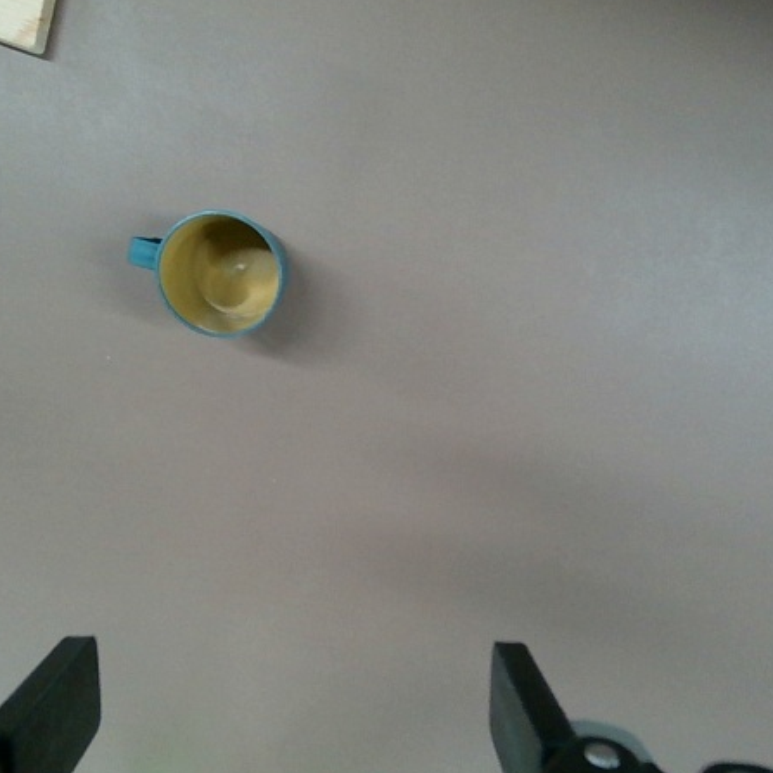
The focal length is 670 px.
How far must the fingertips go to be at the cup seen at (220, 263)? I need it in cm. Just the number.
41.4
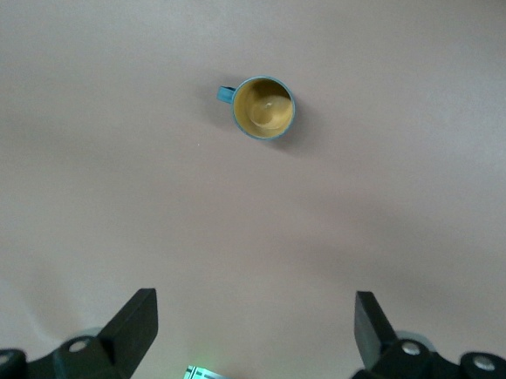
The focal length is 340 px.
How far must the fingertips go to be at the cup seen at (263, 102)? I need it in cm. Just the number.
40.4
